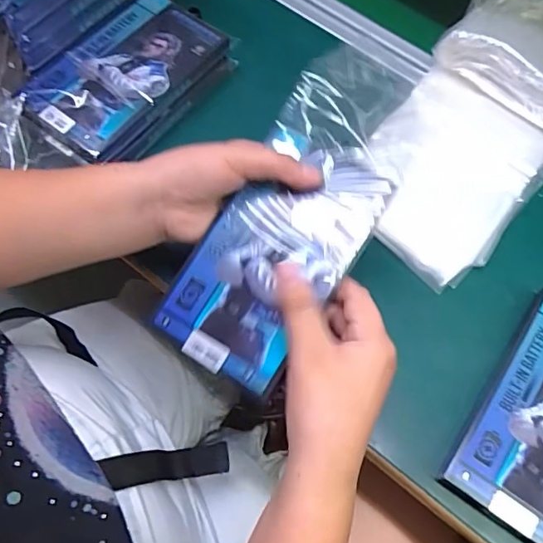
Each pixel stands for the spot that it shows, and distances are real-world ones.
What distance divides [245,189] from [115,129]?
140 mm

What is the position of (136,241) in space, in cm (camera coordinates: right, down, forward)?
(-9.2, -2.1, 35.3)

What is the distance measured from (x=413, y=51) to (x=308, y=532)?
434mm

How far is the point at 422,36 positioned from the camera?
1.724 ft

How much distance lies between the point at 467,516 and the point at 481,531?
12mm

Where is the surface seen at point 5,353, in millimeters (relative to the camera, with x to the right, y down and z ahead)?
(-142, 44, 278)

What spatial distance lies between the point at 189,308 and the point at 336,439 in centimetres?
12.4

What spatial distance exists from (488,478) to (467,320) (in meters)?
0.115

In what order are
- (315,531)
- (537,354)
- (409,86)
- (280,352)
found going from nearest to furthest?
(315,531)
(280,352)
(537,354)
(409,86)

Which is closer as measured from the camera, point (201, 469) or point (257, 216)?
point (257, 216)

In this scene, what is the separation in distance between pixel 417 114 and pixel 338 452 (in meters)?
0.317

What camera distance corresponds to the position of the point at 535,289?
1.304 ft

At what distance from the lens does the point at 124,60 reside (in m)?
0.440

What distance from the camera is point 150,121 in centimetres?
43.5

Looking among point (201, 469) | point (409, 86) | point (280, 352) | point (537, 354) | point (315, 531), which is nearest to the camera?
point (315, 531)

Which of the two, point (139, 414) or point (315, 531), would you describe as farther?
point (139, 414)

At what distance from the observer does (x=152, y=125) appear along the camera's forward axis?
0.438m

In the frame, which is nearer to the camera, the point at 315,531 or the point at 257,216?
the point at 315,531

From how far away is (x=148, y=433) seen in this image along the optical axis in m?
0.435

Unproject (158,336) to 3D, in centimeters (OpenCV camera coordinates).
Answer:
(-11.8, 6.8, 54.0)

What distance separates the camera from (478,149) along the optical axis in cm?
46.4

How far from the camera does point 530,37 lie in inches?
18.12

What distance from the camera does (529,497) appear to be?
0.329 metres
